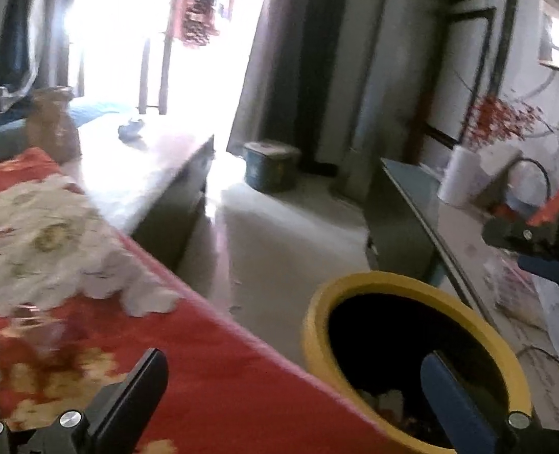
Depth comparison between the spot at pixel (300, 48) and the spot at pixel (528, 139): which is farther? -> The spot at pixel (300, 48).
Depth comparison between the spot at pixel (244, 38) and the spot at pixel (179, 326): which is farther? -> The spot at pixel (244, 38).
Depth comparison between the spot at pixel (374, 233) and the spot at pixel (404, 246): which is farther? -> The spot at pixel (374, 233).
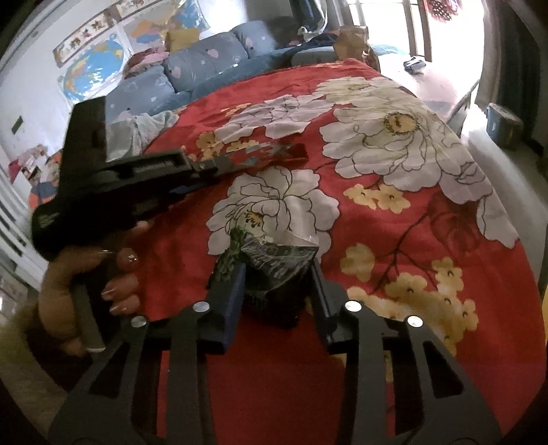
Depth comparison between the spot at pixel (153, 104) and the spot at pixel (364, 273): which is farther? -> The spot at pixel (153, 104).
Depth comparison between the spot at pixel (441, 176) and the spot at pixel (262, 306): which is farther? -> The spot at pixel (441, 176).
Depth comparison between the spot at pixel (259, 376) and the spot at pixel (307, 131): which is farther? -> The spot at pixel (307, 131).
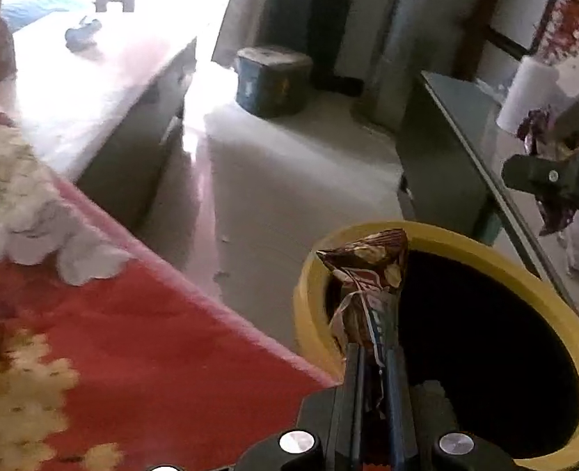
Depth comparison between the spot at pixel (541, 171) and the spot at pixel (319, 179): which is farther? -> The spot at pixel (319, 179).
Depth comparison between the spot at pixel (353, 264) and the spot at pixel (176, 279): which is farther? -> The spot at pixel (176, 279).
